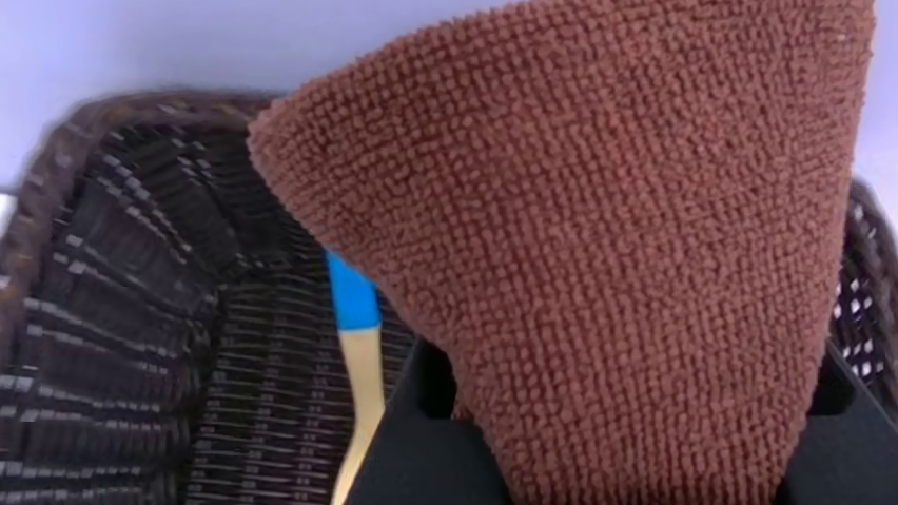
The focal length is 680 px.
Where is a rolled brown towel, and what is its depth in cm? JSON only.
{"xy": [610, 218], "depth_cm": 6.7}
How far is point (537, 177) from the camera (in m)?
0.066
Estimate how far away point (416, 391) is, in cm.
8.6
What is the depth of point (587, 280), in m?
0.068
